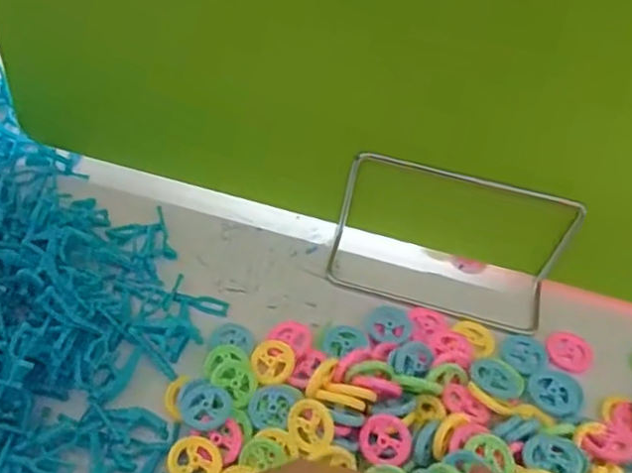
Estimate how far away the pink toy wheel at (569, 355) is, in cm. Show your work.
Endpoints: (545, 350), (593, 350)
Physical size ≈ 3.2 cm
Size in pixels = 593 − 545 = 48 px
Focal length ≈ 650 px
Distance from the camera = focal length × physical size ÷ size in pixels = 650 × 3.2 ÷ 48 = 43.3 cm
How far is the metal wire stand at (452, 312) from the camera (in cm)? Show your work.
Endpoints: (341, 200), (560, 256)
Physical size ≈ 15.3 cm
Size in pixels = √((560 − 341)² + (256 − 200)²) = 226 px
Distance from the camera = focal length × physical size ÷ size in pixels = 650 × 15.3 ÷ 226 = 44.0 cm
